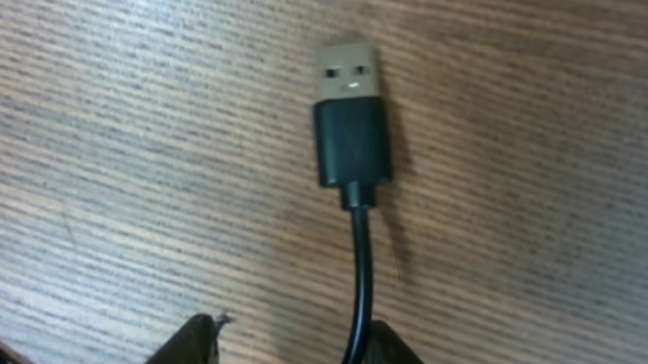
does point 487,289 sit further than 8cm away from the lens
yes

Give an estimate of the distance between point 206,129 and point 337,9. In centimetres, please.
about 4.0cm

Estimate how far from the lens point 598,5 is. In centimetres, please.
about 10.1cm

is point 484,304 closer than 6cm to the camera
no

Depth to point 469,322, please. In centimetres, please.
about 12.1cm

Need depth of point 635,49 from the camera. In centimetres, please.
about 10.3cm

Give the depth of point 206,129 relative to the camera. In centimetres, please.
about 11.3cm

